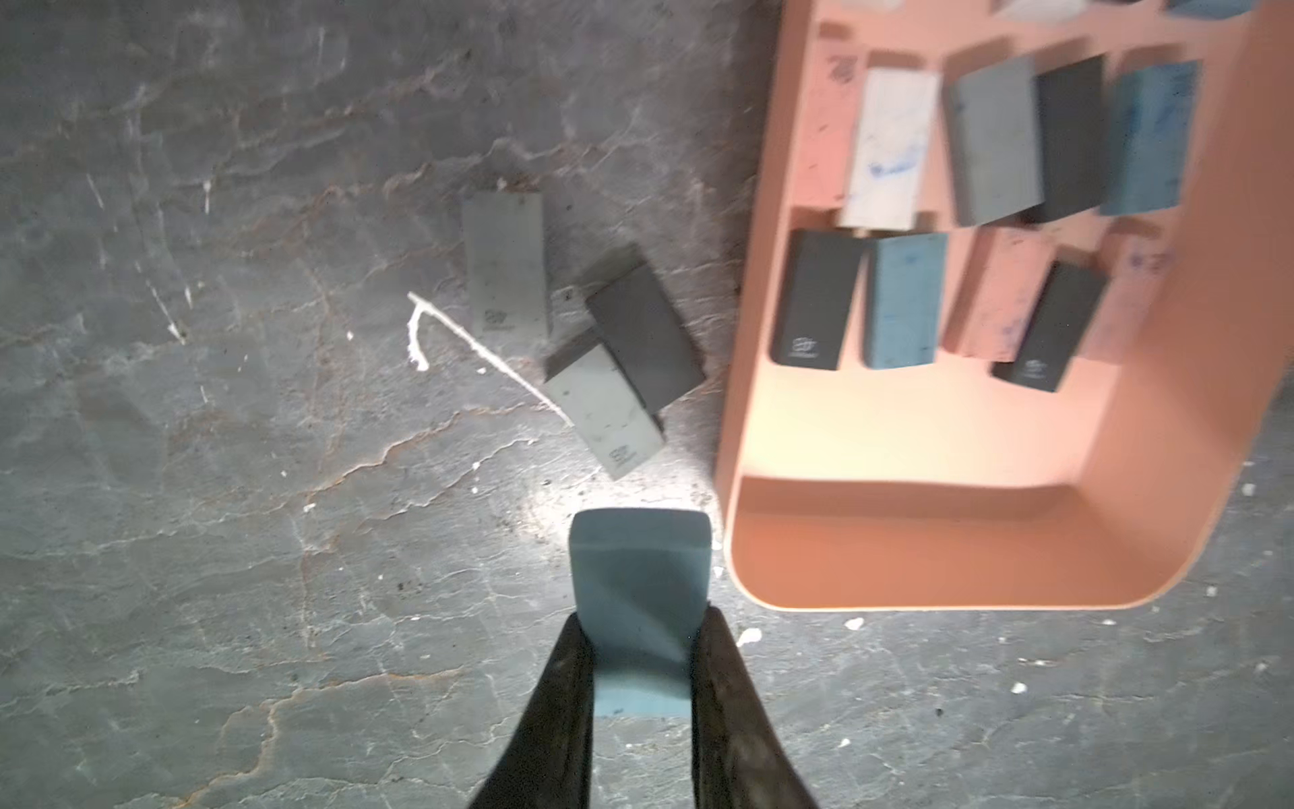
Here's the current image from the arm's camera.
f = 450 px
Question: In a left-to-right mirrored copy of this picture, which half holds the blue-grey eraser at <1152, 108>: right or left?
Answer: Left.

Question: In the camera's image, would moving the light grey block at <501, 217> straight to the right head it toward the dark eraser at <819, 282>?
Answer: Yes.

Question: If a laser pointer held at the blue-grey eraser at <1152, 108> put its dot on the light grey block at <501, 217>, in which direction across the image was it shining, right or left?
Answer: Left.

